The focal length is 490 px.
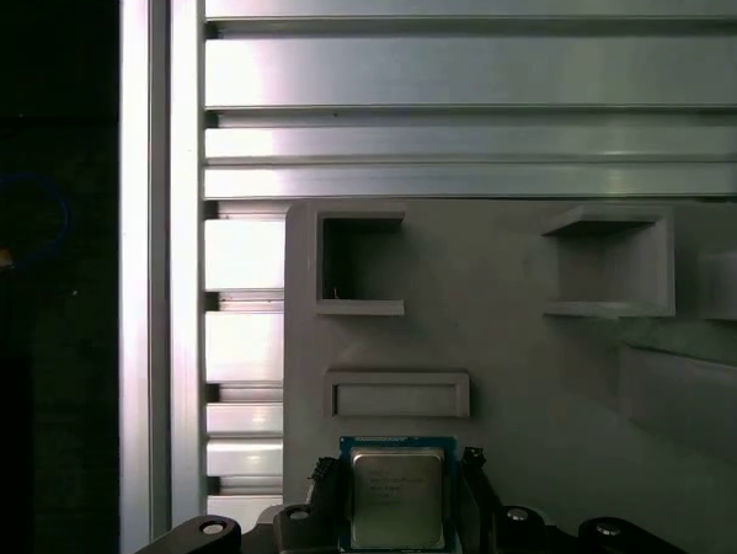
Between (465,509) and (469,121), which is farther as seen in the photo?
(469,121)

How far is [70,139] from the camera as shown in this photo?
1.08 metres

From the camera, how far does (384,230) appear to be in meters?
0.20

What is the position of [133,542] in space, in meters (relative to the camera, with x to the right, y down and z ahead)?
(-0.102, 0.116, 0.208)

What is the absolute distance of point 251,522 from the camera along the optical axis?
0.682 ft

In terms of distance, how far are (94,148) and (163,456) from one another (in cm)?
107.3

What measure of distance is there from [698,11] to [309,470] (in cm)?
26.3

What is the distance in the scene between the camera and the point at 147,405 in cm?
21.0

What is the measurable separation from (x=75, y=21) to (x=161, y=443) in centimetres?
122.6

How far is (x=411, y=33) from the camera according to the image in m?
0.22

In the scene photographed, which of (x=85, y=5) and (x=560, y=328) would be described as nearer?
(x=560, y=328)

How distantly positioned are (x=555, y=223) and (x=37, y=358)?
3.931 feet

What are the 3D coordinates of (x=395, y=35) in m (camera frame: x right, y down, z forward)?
(0.012, -0.108, 0.219)

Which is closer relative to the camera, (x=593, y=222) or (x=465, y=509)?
(x=465, y=509)

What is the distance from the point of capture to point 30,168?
107.9 cm

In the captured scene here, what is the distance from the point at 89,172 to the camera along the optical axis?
1077 millimetres

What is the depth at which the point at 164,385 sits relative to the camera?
0.21 m

